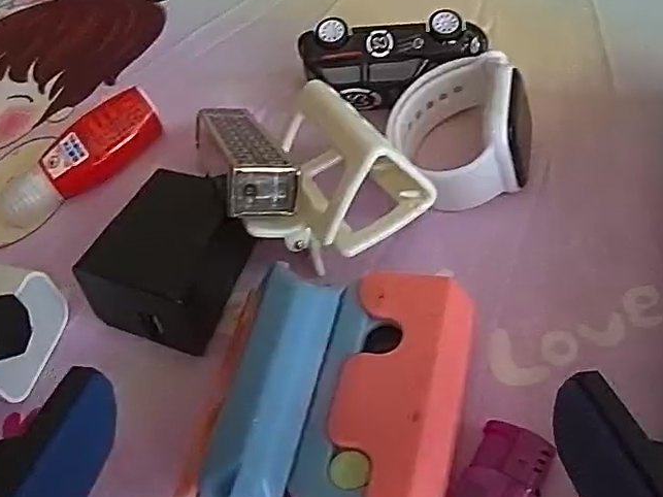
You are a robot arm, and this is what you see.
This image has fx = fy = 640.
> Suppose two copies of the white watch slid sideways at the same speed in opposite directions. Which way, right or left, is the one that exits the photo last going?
left
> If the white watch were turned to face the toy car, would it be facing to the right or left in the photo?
left
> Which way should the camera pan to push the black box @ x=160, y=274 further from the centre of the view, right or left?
right
